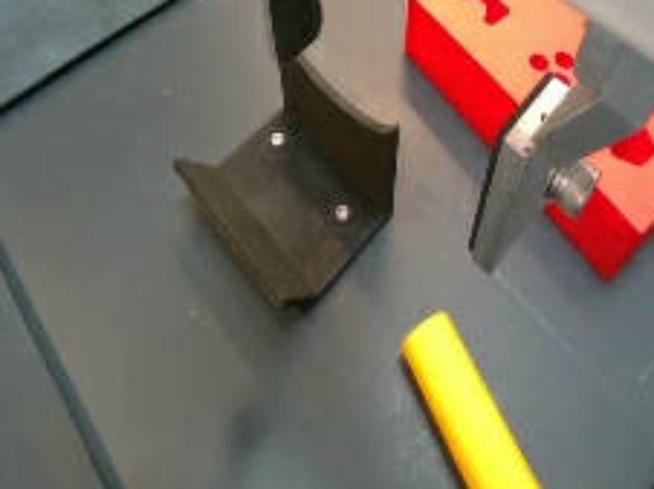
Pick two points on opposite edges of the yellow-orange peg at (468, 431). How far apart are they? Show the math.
Actual size ~ 3.3 cm
Edges: (447, 442), (502, 415)
Size in the image = sqrt((502 - 447)**2 + (442 - 415)**2) = 61 px
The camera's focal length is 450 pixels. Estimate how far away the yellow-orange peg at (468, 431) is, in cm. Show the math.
Depth = focal length * actual size / size in the image = 450 * 3.3 / 61 = 24.3 cm
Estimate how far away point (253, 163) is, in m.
0.355
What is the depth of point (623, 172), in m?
0.300
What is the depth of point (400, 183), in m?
0.357
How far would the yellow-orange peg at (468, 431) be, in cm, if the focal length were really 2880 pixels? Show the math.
Depth = focal length * actual size / size in the image = 2880 * 3.3 / 61 = 155.8 cm
